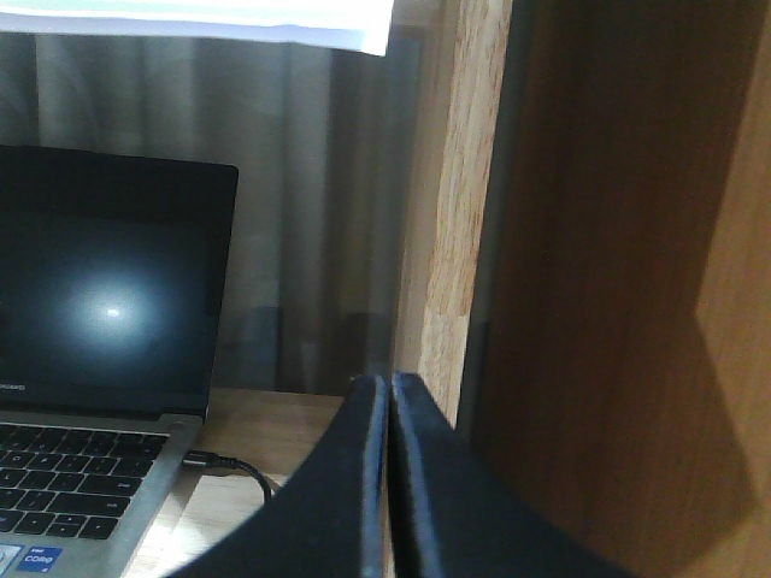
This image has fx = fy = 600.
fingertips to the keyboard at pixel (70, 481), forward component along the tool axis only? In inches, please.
Estimated 8.5in.
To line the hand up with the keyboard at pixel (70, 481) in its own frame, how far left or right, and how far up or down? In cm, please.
The sideways and vertical offset from the gripper's axis to the keyboard at pixel (70, 481) is 20.3cm left and 19.8cm down.
